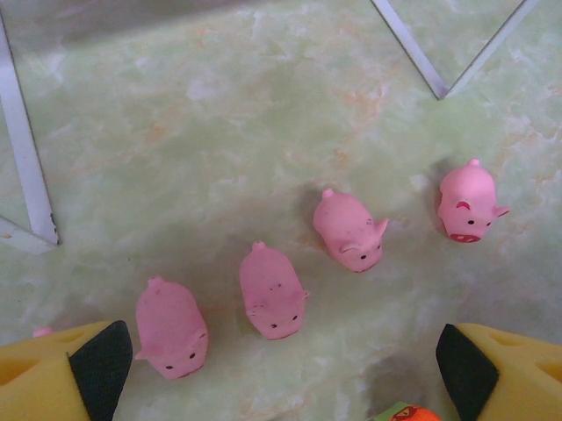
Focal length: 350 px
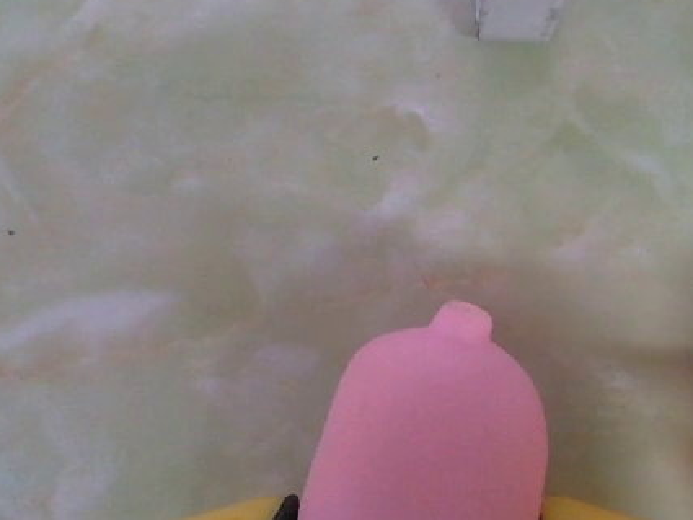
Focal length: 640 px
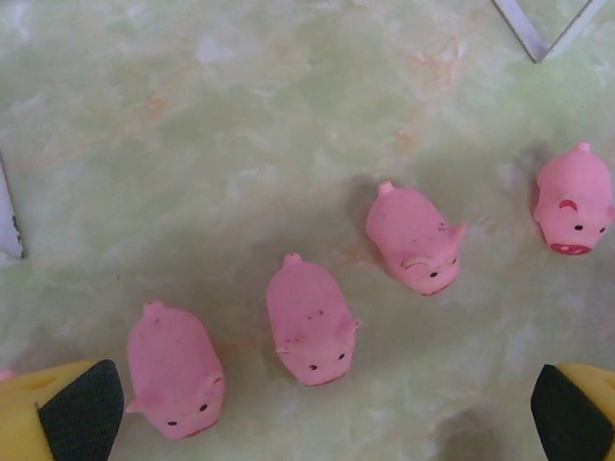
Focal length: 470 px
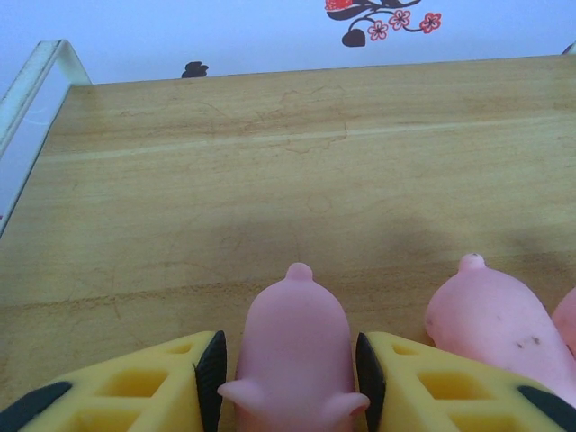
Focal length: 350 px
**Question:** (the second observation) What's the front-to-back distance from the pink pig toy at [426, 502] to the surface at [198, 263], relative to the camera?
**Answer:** 0.036m

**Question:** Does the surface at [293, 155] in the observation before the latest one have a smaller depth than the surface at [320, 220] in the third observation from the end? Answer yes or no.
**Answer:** no

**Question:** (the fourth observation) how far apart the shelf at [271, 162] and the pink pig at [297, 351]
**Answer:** 0.096m

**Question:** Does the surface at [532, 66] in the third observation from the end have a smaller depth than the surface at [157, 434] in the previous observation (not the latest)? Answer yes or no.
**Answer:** yes

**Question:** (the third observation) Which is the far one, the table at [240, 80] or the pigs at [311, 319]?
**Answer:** the table

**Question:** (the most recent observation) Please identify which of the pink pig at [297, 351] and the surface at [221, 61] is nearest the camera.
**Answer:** the pink pig at [297, 351]

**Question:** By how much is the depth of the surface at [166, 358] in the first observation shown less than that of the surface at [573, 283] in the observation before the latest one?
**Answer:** 0.054m

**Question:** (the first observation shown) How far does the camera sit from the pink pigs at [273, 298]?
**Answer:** 0.170m

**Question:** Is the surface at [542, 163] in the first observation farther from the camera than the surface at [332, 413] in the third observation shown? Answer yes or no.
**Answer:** yes

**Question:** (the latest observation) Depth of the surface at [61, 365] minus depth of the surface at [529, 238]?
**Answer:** -0.024m

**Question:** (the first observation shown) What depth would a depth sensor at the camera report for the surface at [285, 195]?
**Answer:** 0.217m

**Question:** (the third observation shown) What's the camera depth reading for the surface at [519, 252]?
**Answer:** 0.214m

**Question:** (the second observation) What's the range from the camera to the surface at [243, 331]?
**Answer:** 0.103m

